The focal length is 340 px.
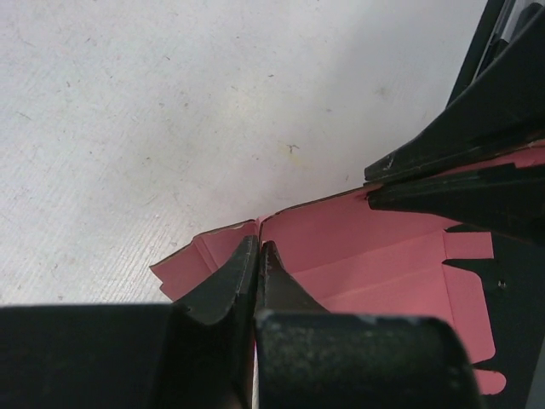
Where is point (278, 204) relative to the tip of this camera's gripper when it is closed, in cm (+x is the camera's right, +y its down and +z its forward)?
(1.1, -2.0, 10.1)

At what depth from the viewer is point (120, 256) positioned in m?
0.222

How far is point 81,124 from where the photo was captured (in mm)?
230

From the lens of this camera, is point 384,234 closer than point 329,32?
Yes

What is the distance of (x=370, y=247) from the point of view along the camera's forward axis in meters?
0.223

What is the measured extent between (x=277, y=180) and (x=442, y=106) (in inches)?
6.64

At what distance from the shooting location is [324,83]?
0.274m

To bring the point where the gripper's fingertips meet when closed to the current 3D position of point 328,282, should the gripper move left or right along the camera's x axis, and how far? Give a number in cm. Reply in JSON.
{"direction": "right", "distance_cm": 4.4}

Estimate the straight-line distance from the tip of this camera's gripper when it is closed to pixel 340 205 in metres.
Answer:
0.059

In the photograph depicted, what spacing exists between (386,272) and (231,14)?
9.11 inches

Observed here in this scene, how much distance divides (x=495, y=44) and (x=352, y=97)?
17.0 cm

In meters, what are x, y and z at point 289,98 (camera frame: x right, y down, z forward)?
(0.015, -0.087, 0.266)

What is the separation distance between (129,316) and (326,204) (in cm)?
15.5

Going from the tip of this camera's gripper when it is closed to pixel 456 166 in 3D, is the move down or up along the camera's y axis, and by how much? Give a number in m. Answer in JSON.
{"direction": "up", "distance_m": 0.031}

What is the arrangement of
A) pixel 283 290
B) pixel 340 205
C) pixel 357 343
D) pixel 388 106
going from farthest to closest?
pixel 388 106
pixel 340 205
pixel 283 290
pixel 357 343

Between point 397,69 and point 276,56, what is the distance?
109mm

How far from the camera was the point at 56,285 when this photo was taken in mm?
211

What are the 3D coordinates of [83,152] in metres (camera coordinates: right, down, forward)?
(-0.128, -0.038, 0.227)

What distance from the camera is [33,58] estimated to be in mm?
231

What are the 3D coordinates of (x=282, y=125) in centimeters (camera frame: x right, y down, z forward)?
(0.9, -6.4, 26.1)

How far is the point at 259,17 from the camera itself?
272mm

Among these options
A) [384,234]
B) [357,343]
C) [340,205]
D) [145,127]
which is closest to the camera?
[357,343]

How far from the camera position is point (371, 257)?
0.226 meters

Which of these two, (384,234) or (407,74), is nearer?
(384,234)

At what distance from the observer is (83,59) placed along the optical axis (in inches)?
9.35

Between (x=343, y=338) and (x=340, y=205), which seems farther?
(x=340, y=205)

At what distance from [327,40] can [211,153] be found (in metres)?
0.142
